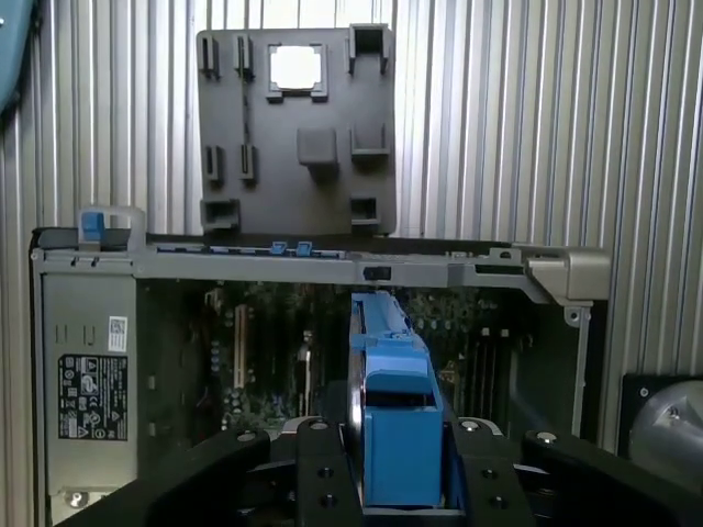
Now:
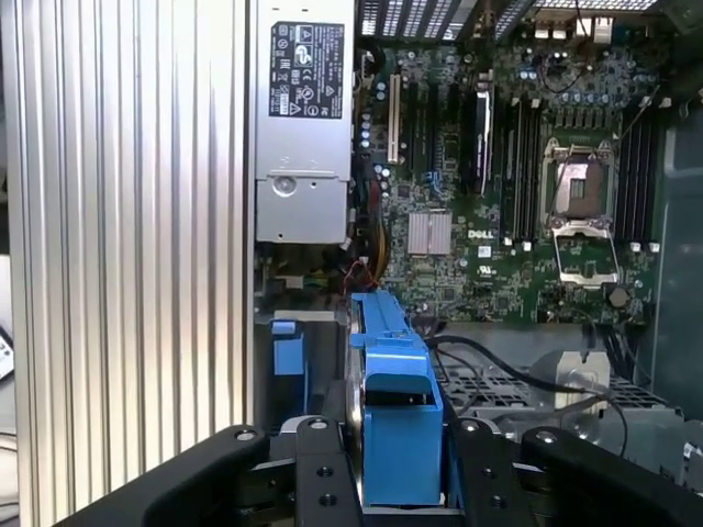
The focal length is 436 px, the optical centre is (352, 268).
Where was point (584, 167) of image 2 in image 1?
hidden
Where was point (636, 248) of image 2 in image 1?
hidden
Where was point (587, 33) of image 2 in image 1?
hidden
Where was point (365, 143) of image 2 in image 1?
[214, 367]
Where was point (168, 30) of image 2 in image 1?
hidden
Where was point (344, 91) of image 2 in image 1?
[129, 416]
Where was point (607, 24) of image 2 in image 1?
hidden
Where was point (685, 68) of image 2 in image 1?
[521, 304]
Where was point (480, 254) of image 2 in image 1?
hidden
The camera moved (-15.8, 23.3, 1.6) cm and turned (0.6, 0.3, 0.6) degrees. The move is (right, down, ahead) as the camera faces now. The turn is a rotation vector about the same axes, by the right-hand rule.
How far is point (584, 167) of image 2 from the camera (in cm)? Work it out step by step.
Match in image 1: hidden, so can't triangulate
Depth ≈ 44.2 cm
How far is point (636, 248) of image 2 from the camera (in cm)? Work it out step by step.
Match in image 1: hidden, so can't triangulate
Depth ≈ 43.5 cm
